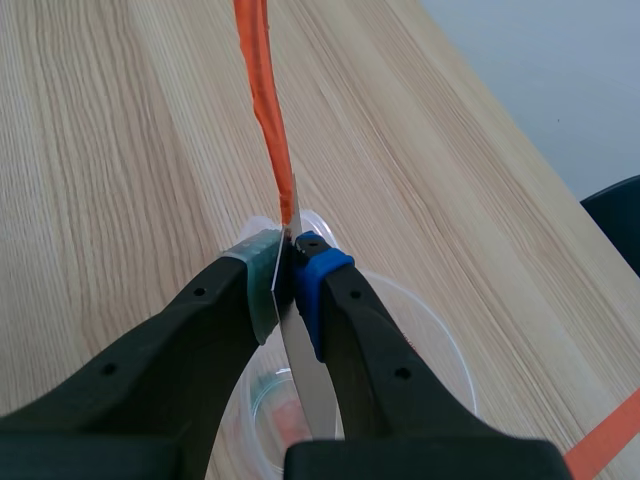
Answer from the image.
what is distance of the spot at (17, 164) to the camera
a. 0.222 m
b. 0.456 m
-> a
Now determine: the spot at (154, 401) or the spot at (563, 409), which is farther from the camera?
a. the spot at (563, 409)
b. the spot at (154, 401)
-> a
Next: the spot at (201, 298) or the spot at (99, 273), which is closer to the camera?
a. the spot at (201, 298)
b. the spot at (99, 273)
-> a
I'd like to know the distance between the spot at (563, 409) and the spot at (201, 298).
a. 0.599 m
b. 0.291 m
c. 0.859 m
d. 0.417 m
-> b
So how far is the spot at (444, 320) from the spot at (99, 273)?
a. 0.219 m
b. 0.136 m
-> a
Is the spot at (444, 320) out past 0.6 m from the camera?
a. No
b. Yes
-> a
